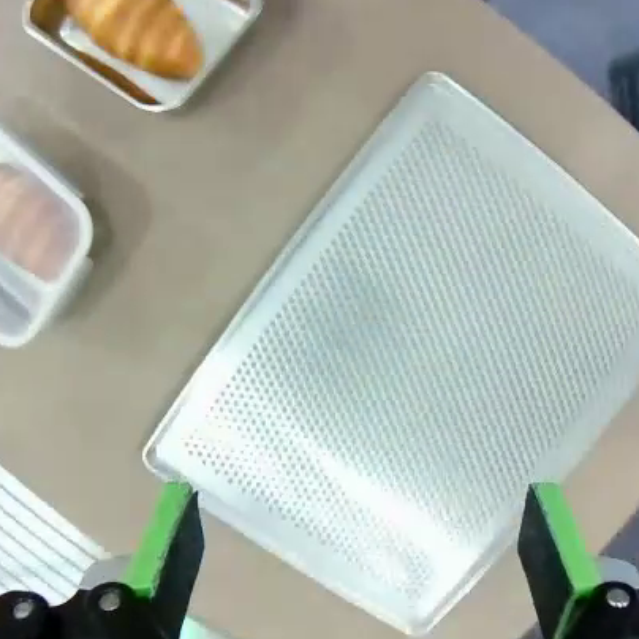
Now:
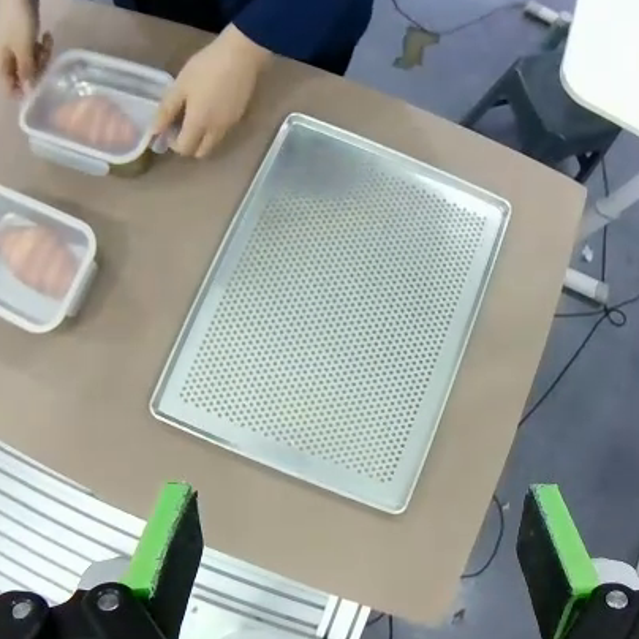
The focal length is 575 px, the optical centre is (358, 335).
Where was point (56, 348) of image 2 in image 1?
[37, 347]
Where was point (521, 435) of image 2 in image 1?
hidden
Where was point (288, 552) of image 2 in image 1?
[279, 638]
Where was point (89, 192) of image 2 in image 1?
[102, 127]
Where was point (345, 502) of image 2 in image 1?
[359, 607]
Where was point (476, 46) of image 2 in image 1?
out of view
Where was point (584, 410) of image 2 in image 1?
out of view
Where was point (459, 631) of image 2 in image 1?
hidden
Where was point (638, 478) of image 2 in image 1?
out of view
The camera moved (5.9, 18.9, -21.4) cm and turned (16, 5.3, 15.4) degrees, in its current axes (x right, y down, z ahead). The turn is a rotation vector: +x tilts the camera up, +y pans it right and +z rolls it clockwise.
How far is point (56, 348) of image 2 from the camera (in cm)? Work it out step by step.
Match in image 1: (37, 347)
Lens distortion: too large to triangulate
Estimated depth ≈ 61.2 cm
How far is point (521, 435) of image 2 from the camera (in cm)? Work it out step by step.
Match in image 1: hidden, so can't triangulate
Estimated depth ≈ 155.4 cm
